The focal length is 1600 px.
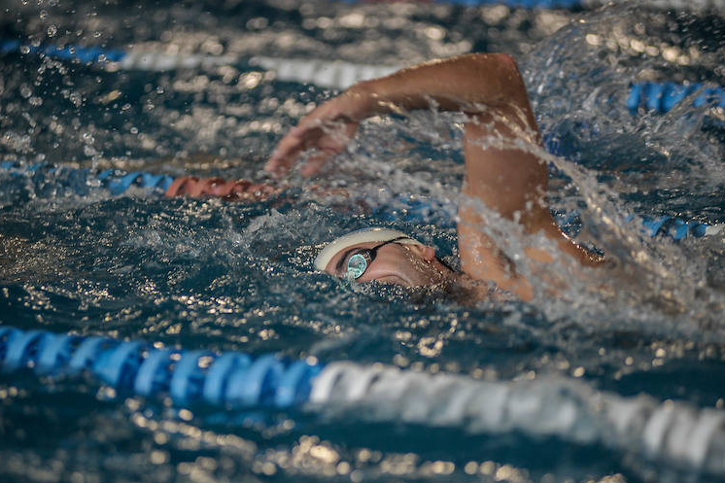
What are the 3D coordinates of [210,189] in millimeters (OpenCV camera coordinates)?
(-550, -186, 5791)

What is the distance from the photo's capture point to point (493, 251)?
4.16 meters

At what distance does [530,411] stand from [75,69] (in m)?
5.76

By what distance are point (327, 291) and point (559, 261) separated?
815 mm

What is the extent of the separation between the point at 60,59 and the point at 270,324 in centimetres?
484

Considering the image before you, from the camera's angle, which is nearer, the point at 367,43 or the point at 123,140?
the point at 123,140

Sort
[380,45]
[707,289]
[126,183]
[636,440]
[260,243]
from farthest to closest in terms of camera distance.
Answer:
[380,45] > [126,183] > [260,243] > [707,289] > [636,440]

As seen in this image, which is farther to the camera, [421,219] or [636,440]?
[421,219]

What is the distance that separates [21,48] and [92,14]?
4.95ft

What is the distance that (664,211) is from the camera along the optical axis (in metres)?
5.50

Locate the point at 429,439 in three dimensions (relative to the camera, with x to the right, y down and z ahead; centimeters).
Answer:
(14, 41, 334)

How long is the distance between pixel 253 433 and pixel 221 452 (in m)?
0.13

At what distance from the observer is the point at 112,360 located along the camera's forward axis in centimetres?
376

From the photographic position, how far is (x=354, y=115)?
383cm

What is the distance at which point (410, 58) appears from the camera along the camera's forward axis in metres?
9.23

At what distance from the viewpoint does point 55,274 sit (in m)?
4.86

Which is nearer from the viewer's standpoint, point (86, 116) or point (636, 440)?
point (636, 440)

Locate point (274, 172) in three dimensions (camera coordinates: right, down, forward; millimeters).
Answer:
(-228, -178, 4146)

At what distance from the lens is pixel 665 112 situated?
697cm

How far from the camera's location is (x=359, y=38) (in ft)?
32.8

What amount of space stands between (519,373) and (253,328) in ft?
2.97

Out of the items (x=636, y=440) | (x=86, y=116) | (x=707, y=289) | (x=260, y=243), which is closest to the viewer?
(x=636, y=440)

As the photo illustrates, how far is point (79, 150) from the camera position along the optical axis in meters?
6.97
